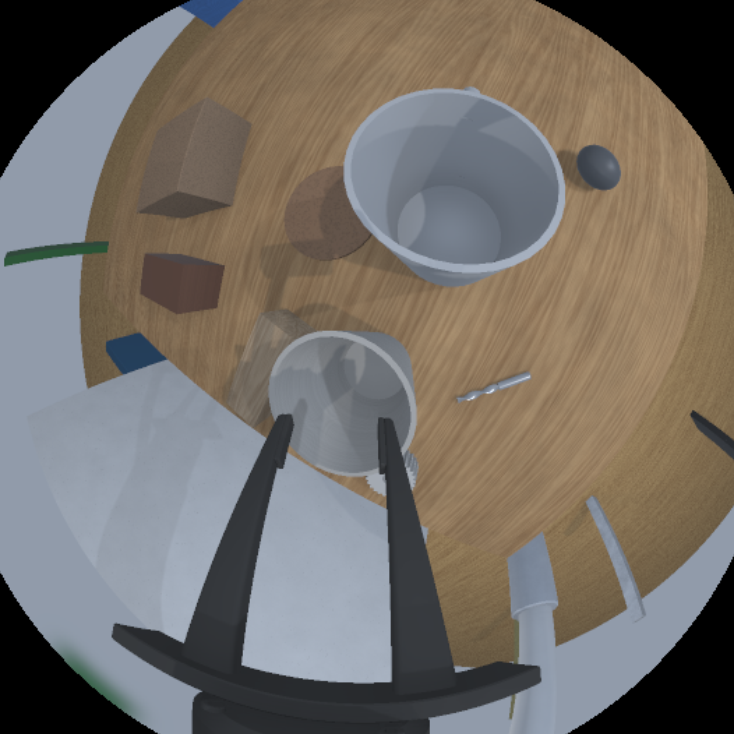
lens-to-spot at <479, 589> distance (m) = 1.250
lens-to-block at <261, 362> distance (m) = 0.200
the coaster at <324, 218> depth from viewpoint (m) = 0.191
lens-to-mug at <454, 184> distance (m) = 0.154
depth at the spot at <430, 184> (m) = 0.157
the cup at <343, 397> depth (m) = 0.209
estimated depth of the spot at <378, 567> (m) = 0.411
